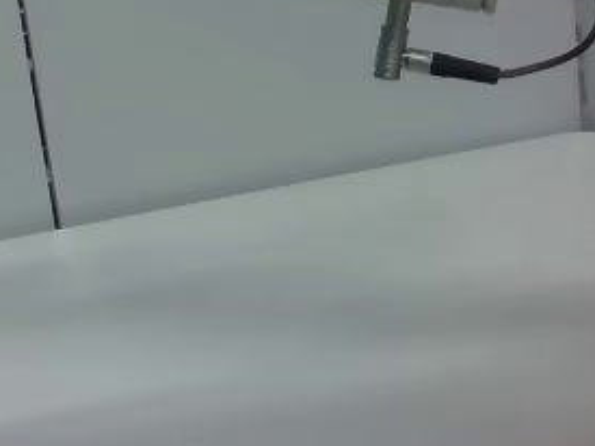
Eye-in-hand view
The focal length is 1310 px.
Prompt: Measure how far the white desk at pixel (342,421) and the surface at (591,9) are from each other. Use millimetres.
Response: 483 millimetres

Prompt: Depth estimate for the white desk at pixel (342,421), please. Use millimetres.
Response: 595 millimetres

Prompt: Camera-to-surface at (529,189) range? Use millimetres.
Response: 881 millimetres

Prompt: Guess how far the surface at (291,109) is from the lens. Use millimetres.
Response: 939 millimetres

